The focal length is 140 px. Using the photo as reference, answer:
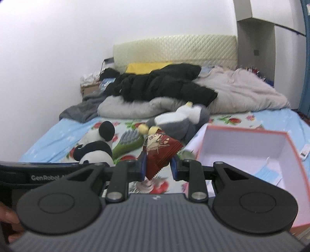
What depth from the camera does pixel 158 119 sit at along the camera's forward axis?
59.5 cm

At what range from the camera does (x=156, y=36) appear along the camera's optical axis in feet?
6.067

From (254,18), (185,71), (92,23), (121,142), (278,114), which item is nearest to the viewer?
(121,142)

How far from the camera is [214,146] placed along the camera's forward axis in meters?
0.484

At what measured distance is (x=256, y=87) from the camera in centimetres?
88.2

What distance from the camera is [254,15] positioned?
1.054 metres

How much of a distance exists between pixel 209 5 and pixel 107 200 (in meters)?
2.358

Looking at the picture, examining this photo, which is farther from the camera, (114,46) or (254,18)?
(114,46)

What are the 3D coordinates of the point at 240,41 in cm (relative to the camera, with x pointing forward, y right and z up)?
(162.0, 122.0, 114.7)

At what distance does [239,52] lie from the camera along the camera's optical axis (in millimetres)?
1697

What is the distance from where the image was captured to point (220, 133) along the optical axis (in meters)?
0.452

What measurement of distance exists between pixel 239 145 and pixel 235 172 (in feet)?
1.457

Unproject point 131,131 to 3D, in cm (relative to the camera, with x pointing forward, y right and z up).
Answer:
(62.5, -11.7, -5.2)

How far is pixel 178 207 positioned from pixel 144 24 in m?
2.261

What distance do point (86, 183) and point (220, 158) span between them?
0.500 meters

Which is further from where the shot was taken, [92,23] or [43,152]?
[92,23]

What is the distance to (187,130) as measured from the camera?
565mm
